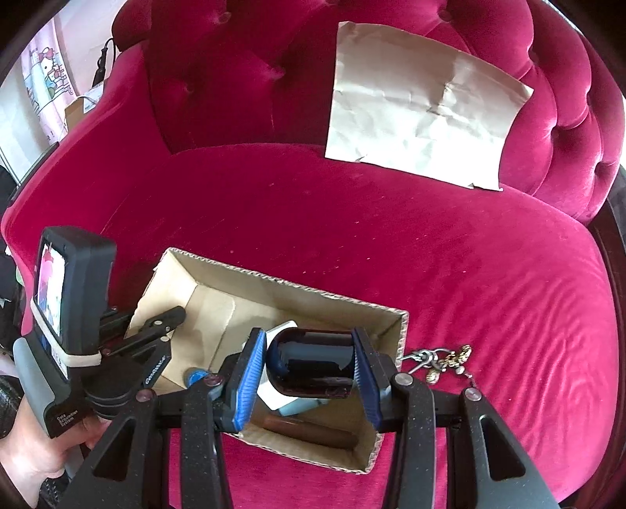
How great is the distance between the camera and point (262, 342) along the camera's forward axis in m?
0.105

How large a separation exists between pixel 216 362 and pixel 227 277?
8.2 cm

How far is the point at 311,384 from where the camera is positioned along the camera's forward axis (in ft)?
0.324

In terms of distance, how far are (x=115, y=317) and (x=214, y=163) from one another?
12.06 inches

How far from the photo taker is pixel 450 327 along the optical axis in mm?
212

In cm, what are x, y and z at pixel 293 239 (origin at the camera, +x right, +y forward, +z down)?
(-2.1, 27.1, -3.4)

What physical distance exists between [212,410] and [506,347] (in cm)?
28.6

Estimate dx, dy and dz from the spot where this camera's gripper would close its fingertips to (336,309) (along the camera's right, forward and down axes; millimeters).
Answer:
(18, 54, -6)

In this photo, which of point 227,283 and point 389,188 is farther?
point 389,188

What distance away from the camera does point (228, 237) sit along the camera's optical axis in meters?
0.277

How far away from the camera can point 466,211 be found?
0.925ft

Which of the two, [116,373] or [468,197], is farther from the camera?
[468,197]

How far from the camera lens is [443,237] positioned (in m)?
0.264

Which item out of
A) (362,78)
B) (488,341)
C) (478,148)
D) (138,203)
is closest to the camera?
(488,341)

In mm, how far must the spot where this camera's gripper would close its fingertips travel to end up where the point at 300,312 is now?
86

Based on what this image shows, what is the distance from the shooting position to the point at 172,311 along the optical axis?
8.05 inches

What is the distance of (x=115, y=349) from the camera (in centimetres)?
12.2

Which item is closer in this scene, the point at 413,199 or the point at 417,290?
the point at 417,290

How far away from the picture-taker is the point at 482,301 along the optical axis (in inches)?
8.72

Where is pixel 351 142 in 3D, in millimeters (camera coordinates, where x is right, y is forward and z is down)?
(61, 332, -195)

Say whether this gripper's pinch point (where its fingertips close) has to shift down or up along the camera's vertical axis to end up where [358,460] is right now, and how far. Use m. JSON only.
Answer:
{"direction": "down", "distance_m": 0.095}

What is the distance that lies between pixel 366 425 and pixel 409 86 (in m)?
0.415

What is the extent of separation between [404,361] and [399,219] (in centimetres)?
16.8

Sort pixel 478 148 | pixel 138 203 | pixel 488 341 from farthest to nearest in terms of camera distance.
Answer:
1. pixel 138 203
2. pixel 478 148
3. pixel 488 341

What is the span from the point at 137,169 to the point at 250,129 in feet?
0.817

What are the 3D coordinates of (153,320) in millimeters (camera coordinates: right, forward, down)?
(-140, 177, 46)

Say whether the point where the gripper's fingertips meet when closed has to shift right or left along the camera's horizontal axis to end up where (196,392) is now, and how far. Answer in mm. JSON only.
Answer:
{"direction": "left", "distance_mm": 38}
